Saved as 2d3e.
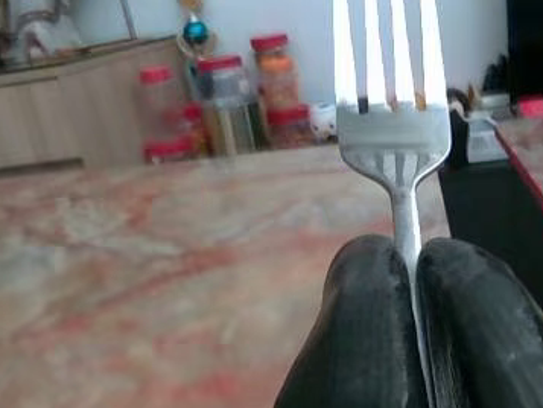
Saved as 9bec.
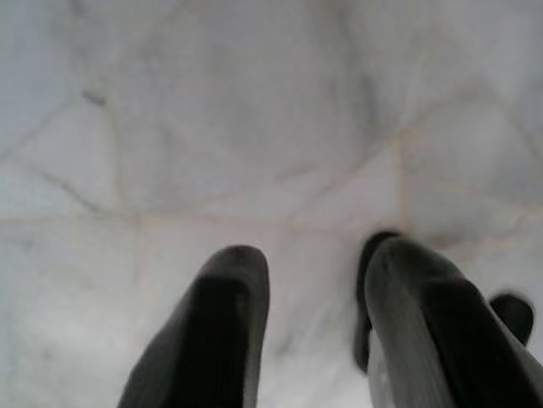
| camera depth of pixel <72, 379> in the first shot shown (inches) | 17.6 |
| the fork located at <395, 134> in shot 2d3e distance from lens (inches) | 4.9 |
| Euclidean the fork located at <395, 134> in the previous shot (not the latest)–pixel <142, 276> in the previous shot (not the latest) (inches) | 20.1 |
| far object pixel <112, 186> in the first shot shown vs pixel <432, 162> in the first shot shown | pixel <112, 186> in the first shot shown |
